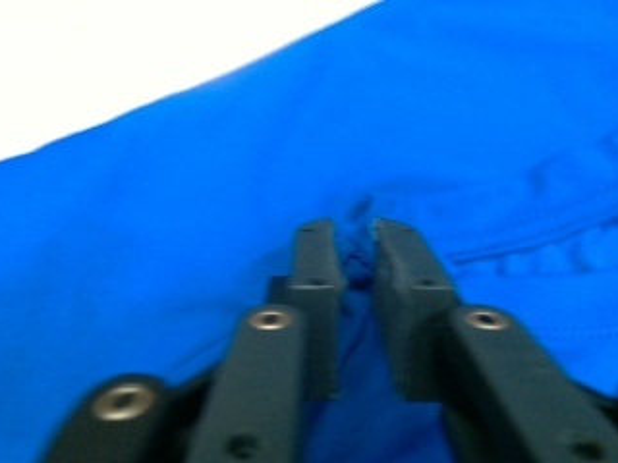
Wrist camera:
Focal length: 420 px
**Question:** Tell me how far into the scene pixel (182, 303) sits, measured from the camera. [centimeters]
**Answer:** 9.6 cm.

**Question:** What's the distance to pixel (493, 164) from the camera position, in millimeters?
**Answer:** 119 mm.

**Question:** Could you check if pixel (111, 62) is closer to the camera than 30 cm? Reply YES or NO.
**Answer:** YES.

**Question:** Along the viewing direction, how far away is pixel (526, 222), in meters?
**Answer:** 0.103 m.

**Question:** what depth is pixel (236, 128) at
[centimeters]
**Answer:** 12.6 cm.

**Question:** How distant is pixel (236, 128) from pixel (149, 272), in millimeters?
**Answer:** 51 mm.

